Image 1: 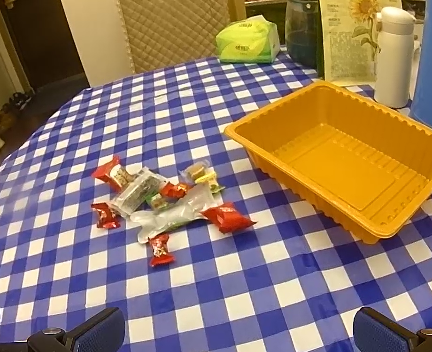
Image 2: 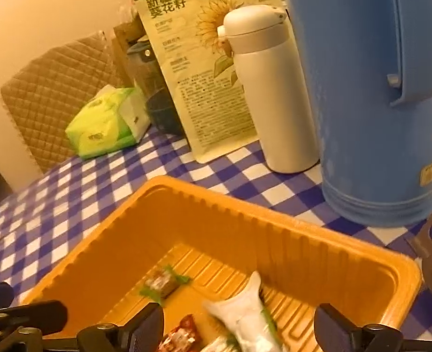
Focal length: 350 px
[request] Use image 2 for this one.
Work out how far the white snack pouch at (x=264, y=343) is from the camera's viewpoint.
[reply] 21.9 cm
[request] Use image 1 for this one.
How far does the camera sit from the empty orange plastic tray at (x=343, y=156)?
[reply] 51.4 cm
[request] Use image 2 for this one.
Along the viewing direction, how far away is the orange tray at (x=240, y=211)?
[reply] 27.6 cm
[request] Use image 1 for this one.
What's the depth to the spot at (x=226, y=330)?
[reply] 33.8 cm
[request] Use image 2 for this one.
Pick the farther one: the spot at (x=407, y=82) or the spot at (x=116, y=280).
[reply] the spot at (x=116, y=280)
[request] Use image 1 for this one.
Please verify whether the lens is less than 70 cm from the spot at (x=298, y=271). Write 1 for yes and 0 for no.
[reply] 1
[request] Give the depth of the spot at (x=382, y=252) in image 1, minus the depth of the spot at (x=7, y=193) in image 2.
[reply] -251.0 cm
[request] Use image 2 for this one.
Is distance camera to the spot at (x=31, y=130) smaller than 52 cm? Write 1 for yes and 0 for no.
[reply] 0
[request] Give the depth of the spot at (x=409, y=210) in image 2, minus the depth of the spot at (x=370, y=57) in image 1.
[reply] -38.6 cm
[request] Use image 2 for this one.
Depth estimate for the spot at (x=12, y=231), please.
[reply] 53.3 cm
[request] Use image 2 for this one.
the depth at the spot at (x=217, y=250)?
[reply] 32.3 cm
